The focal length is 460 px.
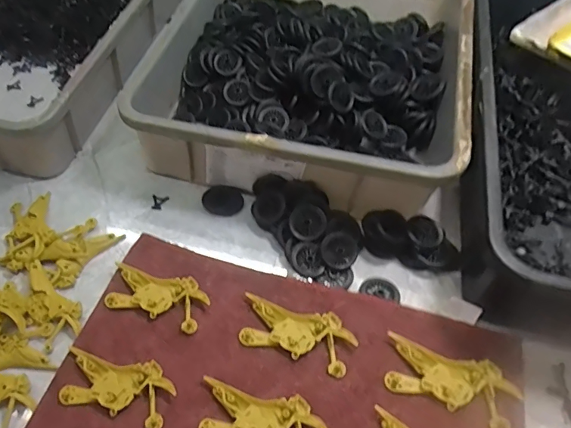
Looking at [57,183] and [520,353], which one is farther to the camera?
[57,183]

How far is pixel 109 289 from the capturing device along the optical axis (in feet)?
1.470

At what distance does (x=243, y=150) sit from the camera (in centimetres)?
47.9

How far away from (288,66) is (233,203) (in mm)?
191

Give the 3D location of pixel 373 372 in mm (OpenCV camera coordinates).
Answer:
(76, 142, 423)

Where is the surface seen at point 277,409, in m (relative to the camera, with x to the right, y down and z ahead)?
(-0.007, 0.166, 0.384)

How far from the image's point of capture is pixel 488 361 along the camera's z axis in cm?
43.2

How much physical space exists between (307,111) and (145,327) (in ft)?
1.074

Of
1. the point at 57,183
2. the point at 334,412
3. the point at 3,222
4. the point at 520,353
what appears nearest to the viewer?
the point at 334,412

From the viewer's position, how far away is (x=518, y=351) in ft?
1.461

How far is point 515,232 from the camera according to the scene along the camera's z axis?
551 millimetres

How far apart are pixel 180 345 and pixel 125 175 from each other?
25.1cm

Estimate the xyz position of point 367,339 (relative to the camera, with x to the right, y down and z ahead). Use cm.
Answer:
(7.3, 11.7, 44.3)

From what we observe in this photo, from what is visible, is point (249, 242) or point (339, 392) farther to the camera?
point (249, 242)

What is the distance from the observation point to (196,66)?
646mm

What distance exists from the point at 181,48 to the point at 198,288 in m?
0.347

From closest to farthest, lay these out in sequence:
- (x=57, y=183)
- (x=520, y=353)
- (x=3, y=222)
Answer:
(x=520, y=353), (x=3, y=222), (x=57, y=183)

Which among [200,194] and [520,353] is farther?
[200,194]

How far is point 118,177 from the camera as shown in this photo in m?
0.560

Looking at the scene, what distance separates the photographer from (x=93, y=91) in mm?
549

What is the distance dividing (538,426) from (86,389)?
15.26 inches

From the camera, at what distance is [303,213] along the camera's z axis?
1.633 ft

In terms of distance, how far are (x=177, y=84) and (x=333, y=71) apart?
209mm
